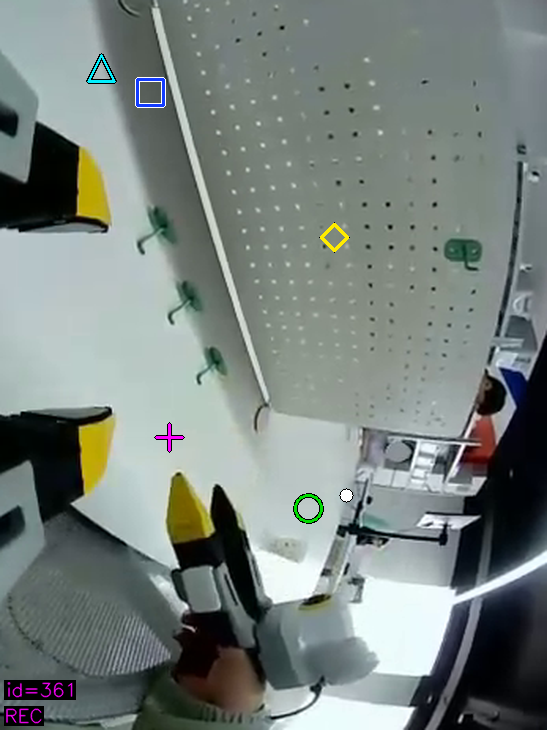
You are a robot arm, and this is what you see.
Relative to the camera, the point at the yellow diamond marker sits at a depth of 35.4cm.
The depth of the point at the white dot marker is 187.5cm.
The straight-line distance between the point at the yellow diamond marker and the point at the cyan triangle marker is 31.7cm.
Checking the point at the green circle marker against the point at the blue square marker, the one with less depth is the point at the blue square marker.
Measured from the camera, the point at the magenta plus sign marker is 39.3cm away.
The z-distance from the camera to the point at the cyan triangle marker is 18.9cm.
